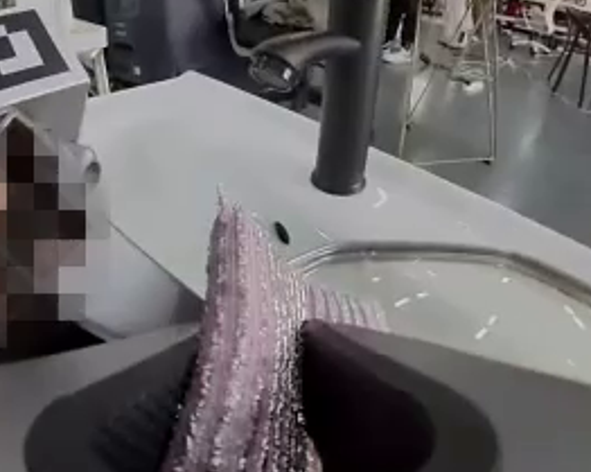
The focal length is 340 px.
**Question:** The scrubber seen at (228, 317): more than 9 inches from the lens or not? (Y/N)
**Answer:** N

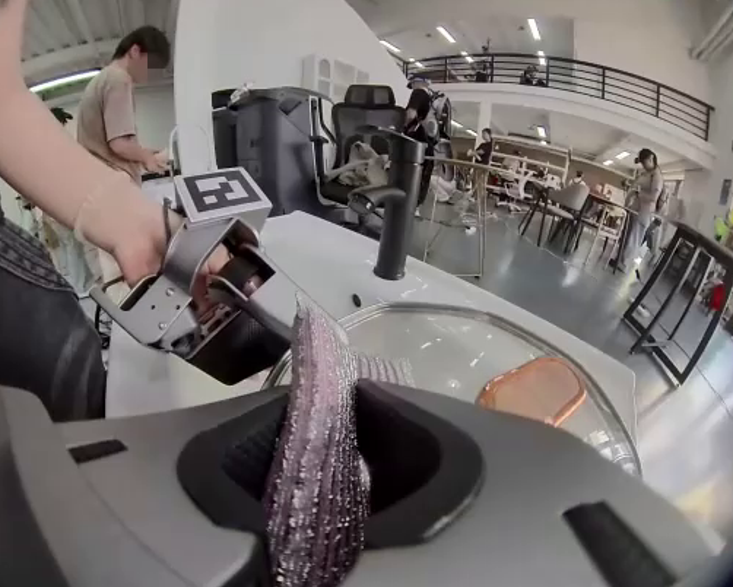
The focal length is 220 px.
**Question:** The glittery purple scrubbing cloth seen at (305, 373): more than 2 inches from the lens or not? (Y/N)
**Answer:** Y

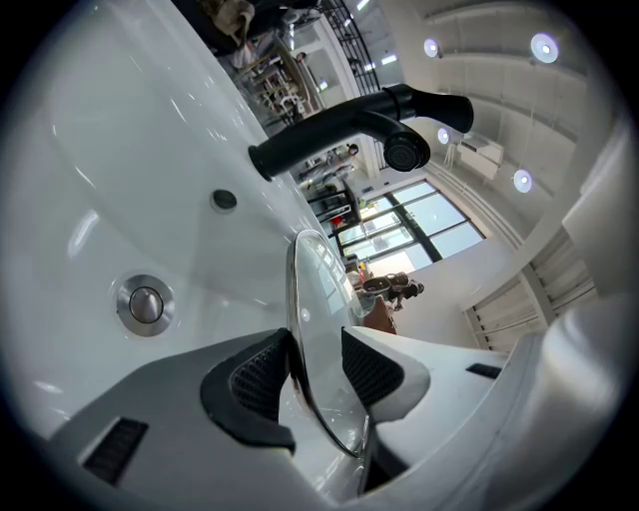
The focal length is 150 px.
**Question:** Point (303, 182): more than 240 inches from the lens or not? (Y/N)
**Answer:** N

